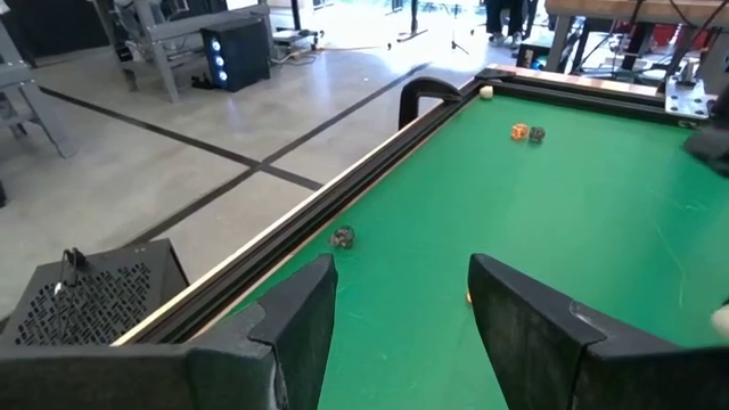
**what's the real distance pixel (x=82, y=128) to pixel (x=183, y=63)**
approx. 0.88 m

**Tell which is farther away: pixel (x=82, y=128) or pixel (x=220, y=158).**
pixel (x=82, y=128)

**Who's closer to the camera, pixel (x=183, y=63) or pixel (x=73, y=129)?**
pixel (x=73, y=129)

**Find the depth of pixel (x=265, y=23).**
approx. 3.02 m

**How far back from the lens is pixel (x=660, y=120)?**
approx. 0.54 m

**Need depth of pixel (x=80, y=30) from the camera.**
approx. 3.45 m

**Straight-line distance, pixel (x=265, y=23) to pixel (x=80, y=30)?**
approx. 1.93 m

